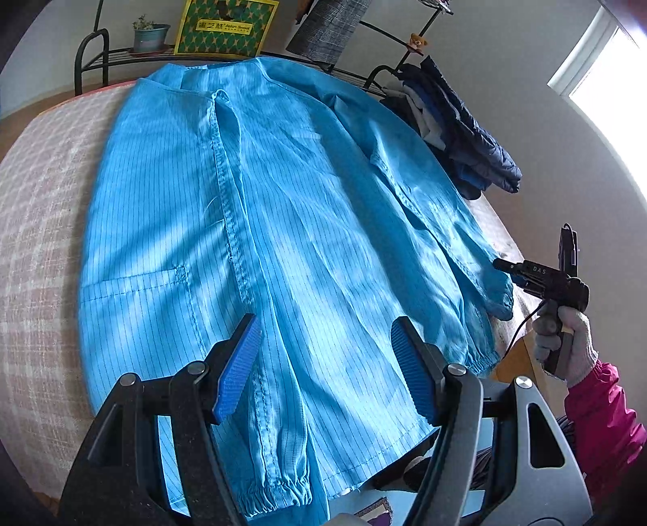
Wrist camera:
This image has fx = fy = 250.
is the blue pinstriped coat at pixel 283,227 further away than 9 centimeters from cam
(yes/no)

yes

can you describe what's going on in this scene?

a shiny blue striped garment is spread out on a checked cloth, with two black gripper fingers with blue pads reaching in from the bottom. on the right, a gloved hand with a pink sleeve holds a black handheld device. behind it all there's a dark metal rack with a plant, a green and yellow box and some folded clothes.

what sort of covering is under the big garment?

a pale checked cloth

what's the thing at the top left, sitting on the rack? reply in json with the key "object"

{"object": "small potted plant"}

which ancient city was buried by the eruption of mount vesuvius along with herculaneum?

pompeii was buried by the eruption in 79 ad.

